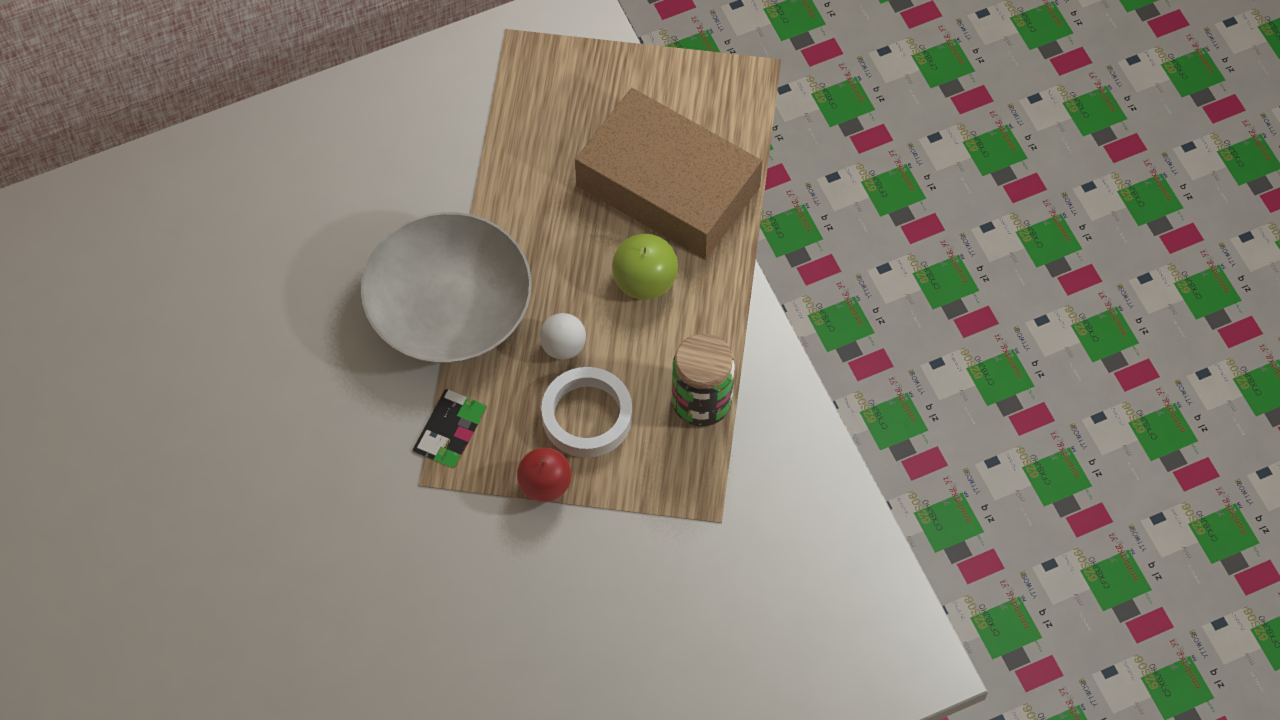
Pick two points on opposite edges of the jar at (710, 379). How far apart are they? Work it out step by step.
Real size ≈ 6.7 cm
Endpoints: (672, 379), (733, 379)
Apparent size = 733 - 672 = 61 px
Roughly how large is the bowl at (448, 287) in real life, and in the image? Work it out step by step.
Real size ≈ 19.5 cm
Endpoints: (361, 287), (530, 287)
Apparent size = 530 - 361 = 169 px
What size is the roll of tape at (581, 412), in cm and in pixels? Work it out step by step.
Real size ≈ 10.0 cm
Endpoints: (542, 412), (631, 412)
Apparent size = 631 - 542 = 89 px
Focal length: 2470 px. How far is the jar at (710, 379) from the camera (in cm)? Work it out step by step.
Distance = focal length × real size / apparent size = 2470 × 6.7 / 61 = 271.3 cm
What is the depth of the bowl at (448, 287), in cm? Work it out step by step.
Distance = focal length × real size / apparent size = 2470 × 19.5 / 169 = 285.0 cm
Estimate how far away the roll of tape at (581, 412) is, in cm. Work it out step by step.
Distance = focal length × real size / apparent size = 2470 × 10.0 / 89 = 277.5 cm
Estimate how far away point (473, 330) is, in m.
2.85
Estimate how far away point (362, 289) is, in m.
2.83
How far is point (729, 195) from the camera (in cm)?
286.5
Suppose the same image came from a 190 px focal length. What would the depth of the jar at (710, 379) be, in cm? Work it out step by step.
Distance = focal length × real size / apparent size = 190 × 6.7 / 61 = 20.9 cm
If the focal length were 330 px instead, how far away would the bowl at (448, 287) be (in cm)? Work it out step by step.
Distance = focal length × real size / apparent size = 330 × 19.5 / 169 = 38.1 cm
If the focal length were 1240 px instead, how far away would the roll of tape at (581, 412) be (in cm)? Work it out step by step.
Distance = focal length × real size / apparent size = 1240 × 10.0 / 89 = 139.3 cm
